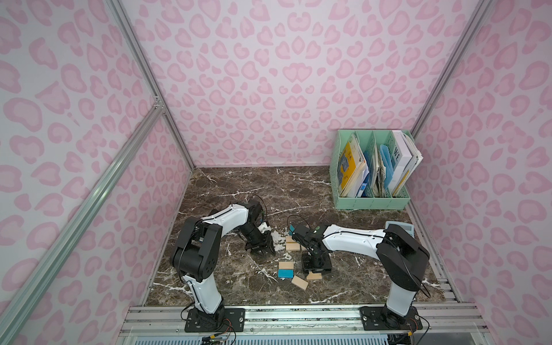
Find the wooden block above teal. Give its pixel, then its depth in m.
(282, 265), 0.868 m
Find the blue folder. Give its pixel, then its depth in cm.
(387, 161), 90.4 cm
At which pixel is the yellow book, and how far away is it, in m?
(352, 160), 0.971 m
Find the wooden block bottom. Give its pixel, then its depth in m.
(302, 283), 0.823 m
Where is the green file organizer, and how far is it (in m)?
(372, 168), 0.940 m
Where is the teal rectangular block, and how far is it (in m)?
(282, 273), 0.855 m
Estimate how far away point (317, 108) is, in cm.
101.4
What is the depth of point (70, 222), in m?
0.56
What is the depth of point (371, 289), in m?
0.81
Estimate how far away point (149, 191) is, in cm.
90.8
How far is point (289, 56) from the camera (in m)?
0.85
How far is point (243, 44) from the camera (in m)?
0.82
